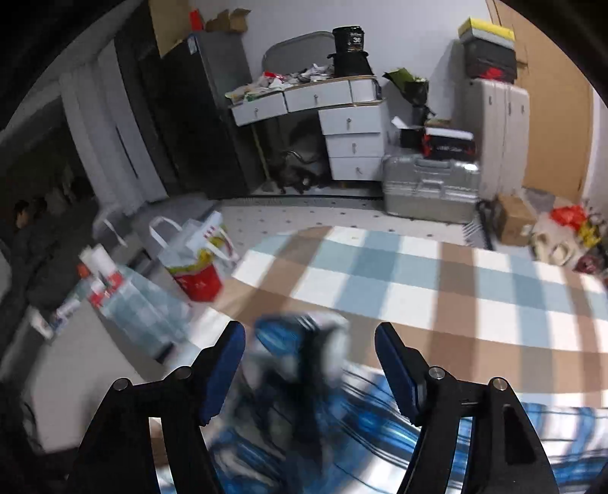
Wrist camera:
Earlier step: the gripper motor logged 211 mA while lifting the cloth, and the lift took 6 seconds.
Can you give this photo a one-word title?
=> Bedroom
Tell me the distance from the camera to the silver suitcase seen at x=429, y=190. Answer in inches.
=> About 32.3 in
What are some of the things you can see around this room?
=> Desk, suitcases, shopping bags, cardboard boxes, checkered bedding, dark wardrobe
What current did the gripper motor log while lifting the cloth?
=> The gripper motor logged 211 mA while lifting the cloth.
Is the spot at pixel x=140, y=140 set back farther from the camera than the spot at pixel x=374, y=313? Answer yes or no.
=> Yes
Please give distance of the white drawer desk seen at x=342, y=125 from the spot at pixel x=488, y=221. Answer in inches.
=> About 31.8 in
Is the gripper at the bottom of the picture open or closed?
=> The gripper is open, with its two fingers spread apart.
Checking: how far is the white drawer desk seen at x=342, y=125 from my camera right now? Answer in inches.
=> About 39.0 in
